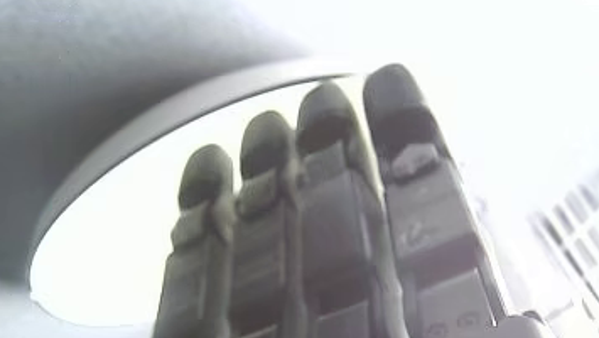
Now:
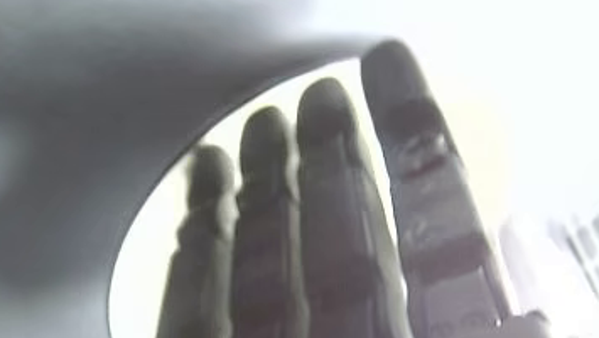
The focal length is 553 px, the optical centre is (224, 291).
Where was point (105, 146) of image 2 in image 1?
[56, 163]
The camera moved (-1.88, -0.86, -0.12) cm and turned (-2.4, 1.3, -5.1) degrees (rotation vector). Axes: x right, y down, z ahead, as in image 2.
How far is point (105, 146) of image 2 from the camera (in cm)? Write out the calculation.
Match in image 1: (56, 163)
Lens distortion: small
Without the rotation = (56, 163) rotated by (2.4, -1.3, 5.1) degrees = (54, 122)
Shift in x = 54 - 105 = -51 px
Pixels from centre = 54 - 224 = -170 px
Depth = (focal length * move right - pixels from centre * move ahead) / shift = (553 * (-1.88) - (-170) * (-0.12)) / (-51) = (-1039.64 - 20.4) / (-51) = -1060.04 / (-51) = 20.8 cm
